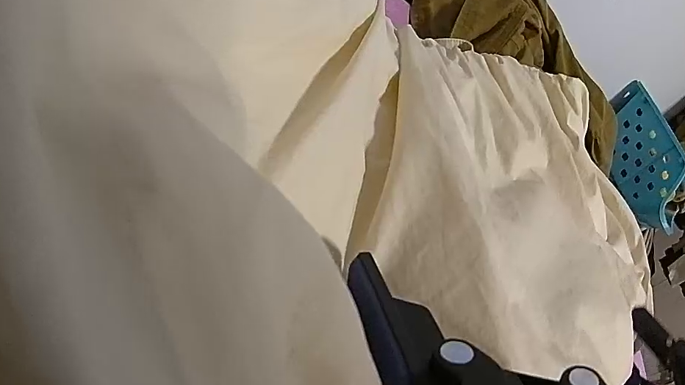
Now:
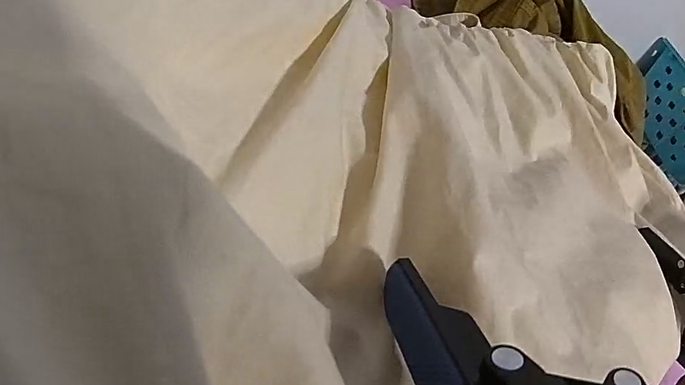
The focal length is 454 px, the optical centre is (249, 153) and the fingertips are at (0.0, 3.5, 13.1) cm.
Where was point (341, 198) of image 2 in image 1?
[363, 193]
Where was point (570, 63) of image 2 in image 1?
[551, 93]
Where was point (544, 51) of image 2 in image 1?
[529, 79]
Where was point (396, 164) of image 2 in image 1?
[405, 171]
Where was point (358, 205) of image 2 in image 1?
[377, 200]
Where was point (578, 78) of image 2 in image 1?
[556, 109]
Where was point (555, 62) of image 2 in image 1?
[538, 91]
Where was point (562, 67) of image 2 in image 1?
[544, 96]
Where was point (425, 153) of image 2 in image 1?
[430, 163]
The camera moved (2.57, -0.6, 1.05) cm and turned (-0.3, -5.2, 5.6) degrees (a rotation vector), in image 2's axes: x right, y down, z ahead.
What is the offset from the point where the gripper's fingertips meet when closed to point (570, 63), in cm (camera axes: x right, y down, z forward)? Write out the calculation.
Match in image 1: (551, 93)
Lens distortion: too large to triangulate
Depth by eye: about 25.0 cm
Right of the camera: about 22.2 cm
Down from the camera: about -6.2 cm
Offset = (right, down, depth) - fingertips = (22.2, -6.2, 25.0) - (0.0, 3.5, 13.1) = (22.2, -9.7, 11.9) cm
If I closed now, would that point be between the fingertips? no
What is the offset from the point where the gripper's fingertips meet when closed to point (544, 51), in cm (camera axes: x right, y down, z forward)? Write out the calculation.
Match in image 1: (529, 79)
Lens distortion: too large to triangulate
Depth by eye: about 24.5 cm
Right of the camera: about 19.4 cm
Down from the camera: about -6.7 cm
Offset = (right, down, depth) - fingertips = (19.4, -6.7, 24.5) - (0.0, 3.5, 13.1) = (19.4, -10.2, 11.4) cm
If I closed now, would that point be between the fingertips? no
